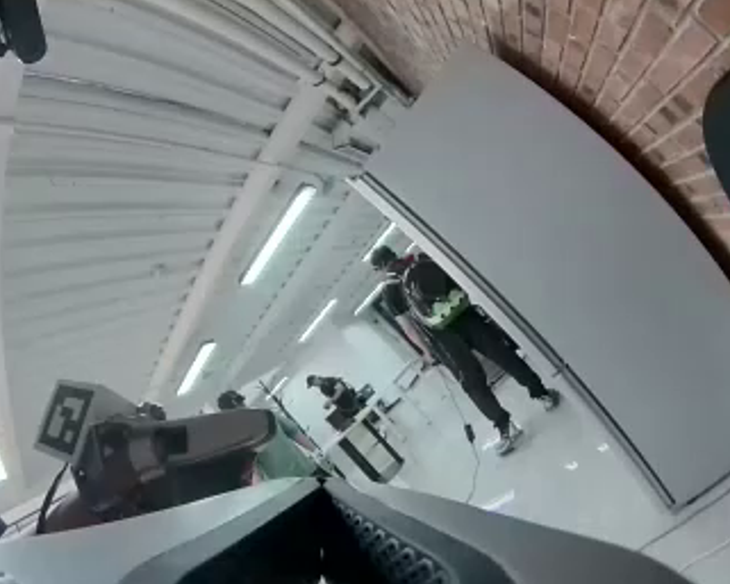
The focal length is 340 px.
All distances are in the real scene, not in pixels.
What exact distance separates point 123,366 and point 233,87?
2951 mm

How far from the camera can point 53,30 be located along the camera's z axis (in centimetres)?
90.7

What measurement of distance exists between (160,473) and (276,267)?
3.62 meters

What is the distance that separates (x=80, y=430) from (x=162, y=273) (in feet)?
9.68

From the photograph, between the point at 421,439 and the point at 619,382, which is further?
the point at 421,439

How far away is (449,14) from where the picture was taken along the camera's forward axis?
35.53 inches

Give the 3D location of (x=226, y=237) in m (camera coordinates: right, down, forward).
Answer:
(-1.235, -0.499, 2.891)

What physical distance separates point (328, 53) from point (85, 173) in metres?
1.59

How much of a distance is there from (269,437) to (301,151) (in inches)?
119.49

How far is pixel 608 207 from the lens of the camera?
785mm

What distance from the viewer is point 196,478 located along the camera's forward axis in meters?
0.21

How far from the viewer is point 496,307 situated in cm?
93.1

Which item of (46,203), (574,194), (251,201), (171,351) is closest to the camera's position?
(574,194)

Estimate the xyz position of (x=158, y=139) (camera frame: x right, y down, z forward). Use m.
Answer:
(-1.261, -0.966, 1.801)

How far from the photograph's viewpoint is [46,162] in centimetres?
130.3

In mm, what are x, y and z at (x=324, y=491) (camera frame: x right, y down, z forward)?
(-12, 62, 96)

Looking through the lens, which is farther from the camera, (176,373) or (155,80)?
(176,373)

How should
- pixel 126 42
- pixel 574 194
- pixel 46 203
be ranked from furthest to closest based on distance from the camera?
pixel 46 203 > pixel 126 42 > pixel 574 194

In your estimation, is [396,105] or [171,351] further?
[171,351]

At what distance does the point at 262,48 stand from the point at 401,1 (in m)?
0.81

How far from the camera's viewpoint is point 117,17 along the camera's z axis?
1099mm

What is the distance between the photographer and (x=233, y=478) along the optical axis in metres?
0.22

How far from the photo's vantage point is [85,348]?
2.41 meters
